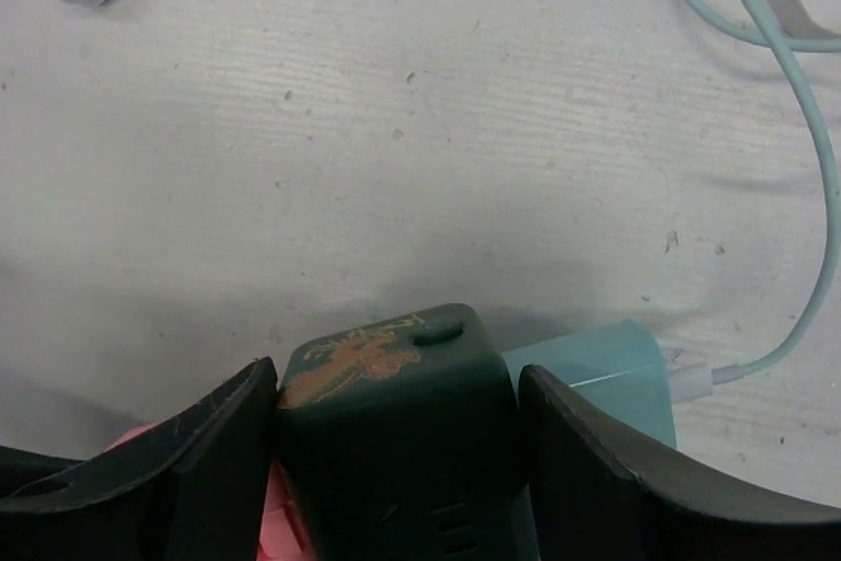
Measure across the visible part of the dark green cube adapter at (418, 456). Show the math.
Real span ~ 5.3 cm
Edges: (295, 490), (523, 428)
Apparent span = sqrt((523 - 295)**2 + (490 - 428)**2) = 236 px
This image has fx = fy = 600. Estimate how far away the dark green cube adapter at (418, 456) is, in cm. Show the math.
Depth = focal length * real span / apparent span = 600 * 5.3 / 236 = 13.5 cm
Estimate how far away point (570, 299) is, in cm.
20.2
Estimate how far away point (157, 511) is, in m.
0.076
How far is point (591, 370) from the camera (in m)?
0.157
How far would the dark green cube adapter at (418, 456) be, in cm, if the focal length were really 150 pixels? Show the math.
Depth = focal length * real span / apparent span = 150 * 5.3 / 236 = 3.4 cm
